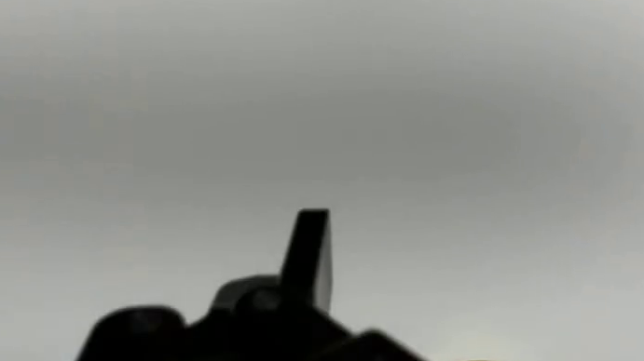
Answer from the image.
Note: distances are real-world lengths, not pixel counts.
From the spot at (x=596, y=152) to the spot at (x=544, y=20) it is 107 millimetres.
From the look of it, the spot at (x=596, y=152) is 490 millimetres from the camera.
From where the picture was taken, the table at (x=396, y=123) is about 489 millimetres away.
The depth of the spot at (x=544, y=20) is 460 millimetres.
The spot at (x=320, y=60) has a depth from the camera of 476 millimetres.
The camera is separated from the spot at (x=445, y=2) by 459 millimetres.
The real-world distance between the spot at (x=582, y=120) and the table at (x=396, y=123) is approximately 137 millimetres.
